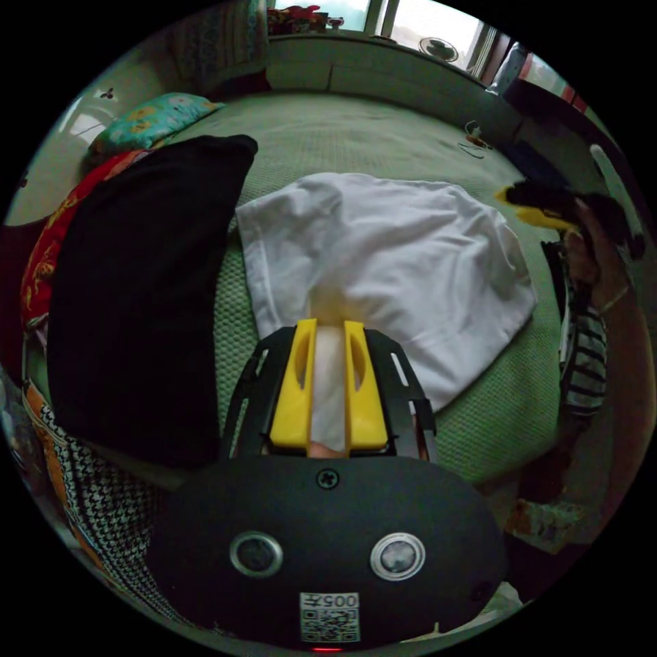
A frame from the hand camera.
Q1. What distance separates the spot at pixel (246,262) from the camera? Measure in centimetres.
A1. It's about 19.0 centimetres away.

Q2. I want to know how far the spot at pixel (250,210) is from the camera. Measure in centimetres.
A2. Around 19.9 centimetres.

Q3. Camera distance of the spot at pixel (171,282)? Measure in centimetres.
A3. The depth is 13.4 centimetres.

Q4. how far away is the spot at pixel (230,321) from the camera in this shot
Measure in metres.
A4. The camera is 0.181 metres from the spot at pixel (230,321).

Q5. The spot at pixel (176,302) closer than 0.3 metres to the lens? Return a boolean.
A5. True

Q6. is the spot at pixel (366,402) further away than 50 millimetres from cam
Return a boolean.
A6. True

